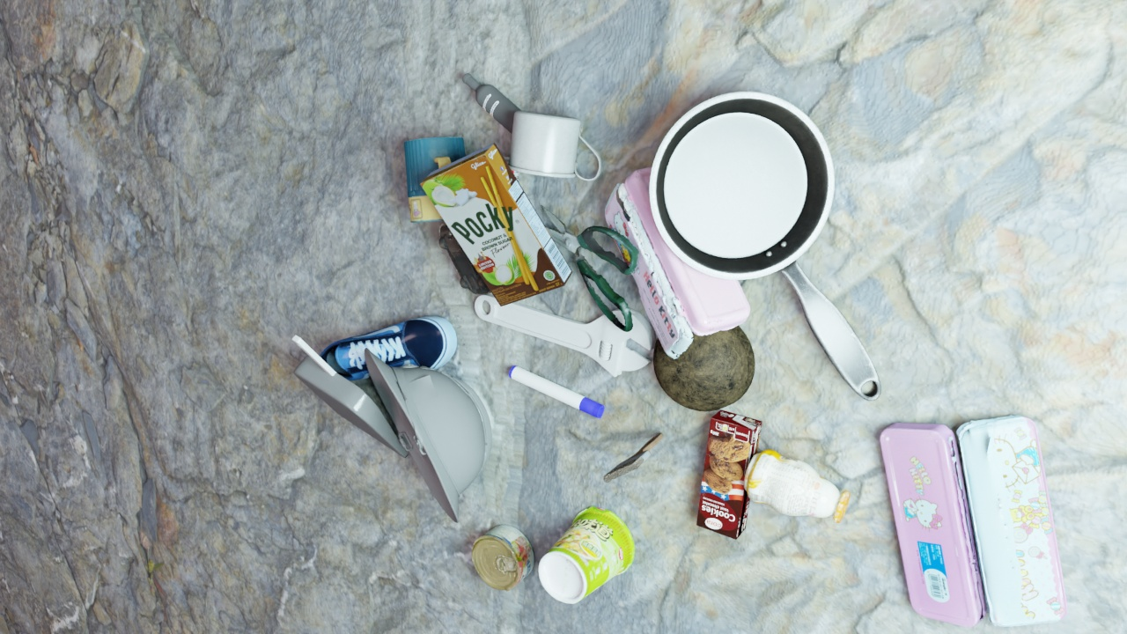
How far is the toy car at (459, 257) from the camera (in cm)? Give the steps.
Opposite edges: (439, 228), (484, 294)
Actual span parallel to the image plane ~ 10.7 cm
Apparent span = sqrt((484 - 439)**2 + (294 - 228)**2) = 80 px
Focal length ~ 810 px
Distance = focal length * actual span / apparent span = 810 * 10.7 / 80 = 108.3 cm
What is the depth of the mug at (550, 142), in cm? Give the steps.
Opposite edges: (511, 144), (601, 156)
Actual span parallel to the image plane ~ 10.8 cm
Apparent span = sqrt((601 - 511)**2 + (156 - 144)**2) = 91 px
Distance = focal length * actual span / apparent span = 810 * 10.8 / 91 = 96.1 cm
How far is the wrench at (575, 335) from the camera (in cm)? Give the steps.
Opposite edges: (477, 316), (654, 338)
Actual span parallel to the image plane ~ 23.1 cm
Apparent span = sqrt((654 - 477)**2 + (338 - 316)**2) = 178 px
Distance = focal length * actual span / apparent span = 810 * 23.1 / 178 = 105.1 cm
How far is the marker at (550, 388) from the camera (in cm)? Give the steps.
Opposite edges: (507, 370), (603, 413)
Actual span parallel to the image plane ~ 14.0 cm
Apparent span = sqrt((603 - 507)**2 + (413 - 370)**2) = 105 px
Distance = focal length * actual span / apparent span = 810 * 14.0 / 105 = 108.0 cm
